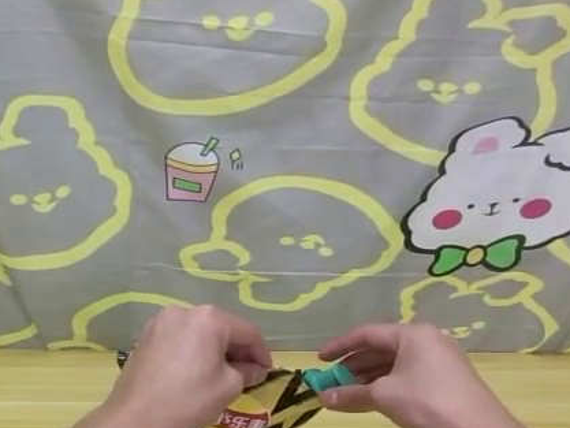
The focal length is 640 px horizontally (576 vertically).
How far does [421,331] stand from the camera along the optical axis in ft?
1.414

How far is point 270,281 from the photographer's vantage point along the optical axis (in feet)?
2.333

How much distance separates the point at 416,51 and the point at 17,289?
0.478 m

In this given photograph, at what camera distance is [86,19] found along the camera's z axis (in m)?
0.558

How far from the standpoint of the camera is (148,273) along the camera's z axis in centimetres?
69.6

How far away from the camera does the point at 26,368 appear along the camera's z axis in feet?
2.196

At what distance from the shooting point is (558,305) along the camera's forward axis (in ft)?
2.440

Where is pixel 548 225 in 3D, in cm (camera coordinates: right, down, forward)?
(27.4, 1.7, 71.2)

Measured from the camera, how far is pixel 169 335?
379 mm

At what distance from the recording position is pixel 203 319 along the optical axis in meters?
0.388

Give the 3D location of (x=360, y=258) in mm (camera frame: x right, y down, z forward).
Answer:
(80, 55, 704)

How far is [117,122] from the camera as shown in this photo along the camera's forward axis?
1.993 feet

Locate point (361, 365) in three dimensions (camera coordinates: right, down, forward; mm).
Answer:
(57, 129, 484)
